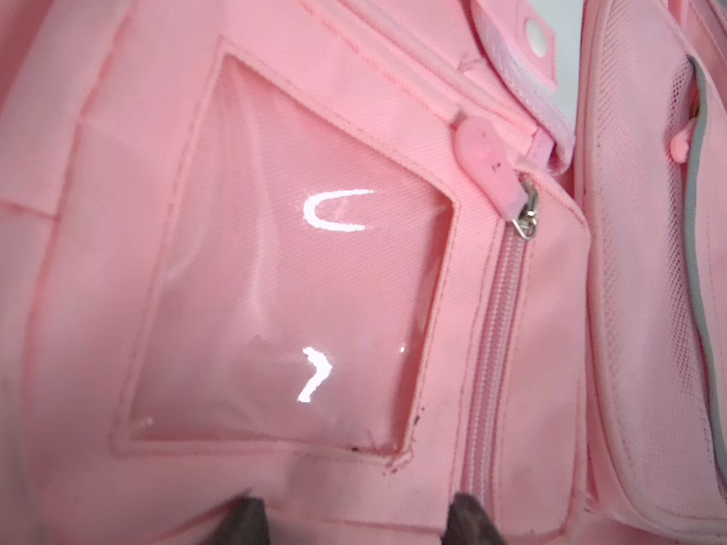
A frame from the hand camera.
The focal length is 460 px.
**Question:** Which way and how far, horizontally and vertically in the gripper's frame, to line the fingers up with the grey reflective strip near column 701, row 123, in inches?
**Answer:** right 6.6 in; up 1.8 in

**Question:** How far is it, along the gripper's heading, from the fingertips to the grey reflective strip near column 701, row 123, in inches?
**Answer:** 6.3 in

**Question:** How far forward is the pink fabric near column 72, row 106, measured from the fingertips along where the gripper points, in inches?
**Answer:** 0.3 in

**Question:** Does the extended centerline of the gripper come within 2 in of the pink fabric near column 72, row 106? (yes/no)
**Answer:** no

